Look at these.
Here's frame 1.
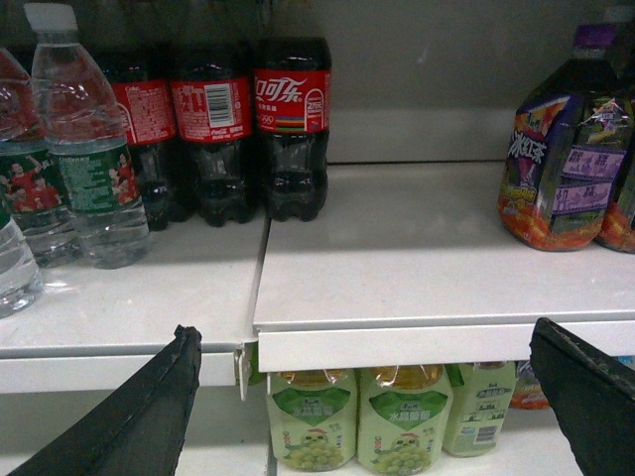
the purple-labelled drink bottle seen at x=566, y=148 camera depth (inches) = 13.8
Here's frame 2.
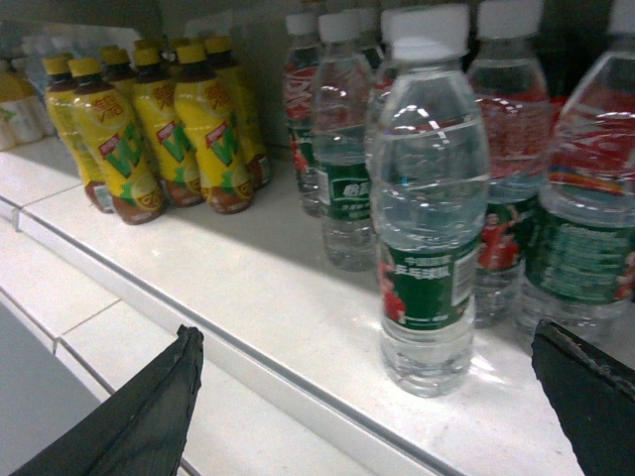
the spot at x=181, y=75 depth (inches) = 17.8
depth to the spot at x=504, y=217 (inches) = 10.0
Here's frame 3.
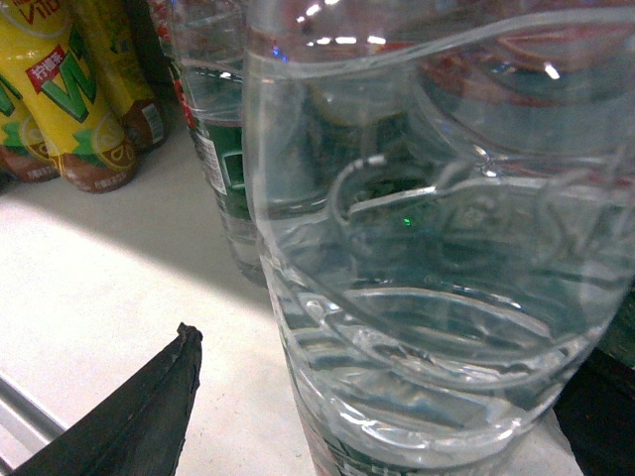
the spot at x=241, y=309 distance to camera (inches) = 9.6
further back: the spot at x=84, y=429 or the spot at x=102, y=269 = spot at x=102, y=269
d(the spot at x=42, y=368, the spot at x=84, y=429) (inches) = 7.9
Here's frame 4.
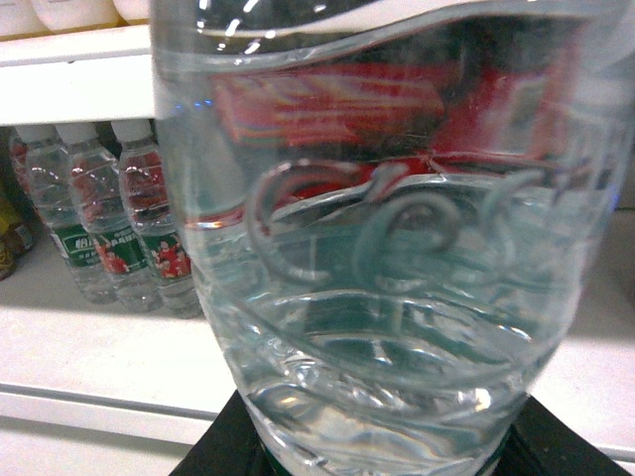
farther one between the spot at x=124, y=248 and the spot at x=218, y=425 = spot at x=124, y=248
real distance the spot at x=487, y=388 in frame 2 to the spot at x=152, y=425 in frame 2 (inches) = 9.9
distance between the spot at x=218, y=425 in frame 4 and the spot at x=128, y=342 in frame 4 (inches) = 16.9
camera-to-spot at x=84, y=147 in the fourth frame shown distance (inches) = 15.1
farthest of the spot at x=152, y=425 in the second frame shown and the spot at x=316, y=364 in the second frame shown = spot at x=316, y=364 in the second frame shown
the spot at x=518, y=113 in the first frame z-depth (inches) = 15.3
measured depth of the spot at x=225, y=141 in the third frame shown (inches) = 7.5
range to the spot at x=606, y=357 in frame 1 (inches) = 3.3
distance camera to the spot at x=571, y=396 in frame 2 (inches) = 3.3
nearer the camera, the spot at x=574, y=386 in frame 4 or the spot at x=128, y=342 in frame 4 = spot at x=574, y=386 in frame 4
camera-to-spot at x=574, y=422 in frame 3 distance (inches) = 3.3
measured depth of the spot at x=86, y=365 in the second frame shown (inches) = 15.2
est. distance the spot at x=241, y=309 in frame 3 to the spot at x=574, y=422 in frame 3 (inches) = 7.5
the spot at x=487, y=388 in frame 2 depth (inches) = 10.7
